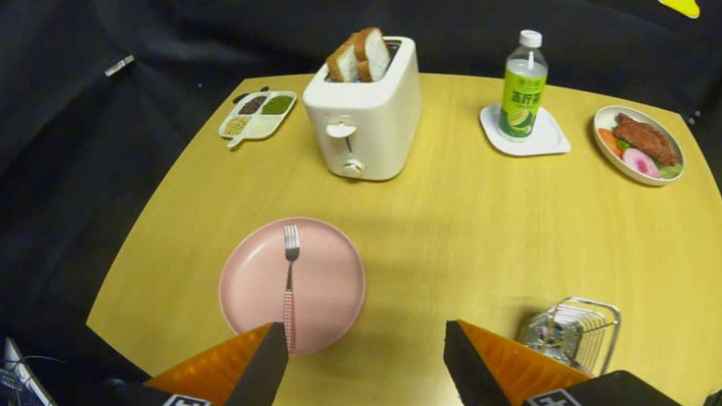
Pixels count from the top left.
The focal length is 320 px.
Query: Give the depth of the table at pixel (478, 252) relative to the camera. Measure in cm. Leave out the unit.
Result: 39.5
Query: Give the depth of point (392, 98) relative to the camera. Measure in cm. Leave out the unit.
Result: 39.0
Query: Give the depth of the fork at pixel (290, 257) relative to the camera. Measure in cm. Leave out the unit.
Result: 43.5
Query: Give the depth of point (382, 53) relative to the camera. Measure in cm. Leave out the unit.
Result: 43.6
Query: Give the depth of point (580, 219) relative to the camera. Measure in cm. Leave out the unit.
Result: 38.3
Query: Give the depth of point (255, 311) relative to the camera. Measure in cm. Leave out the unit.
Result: 39.2
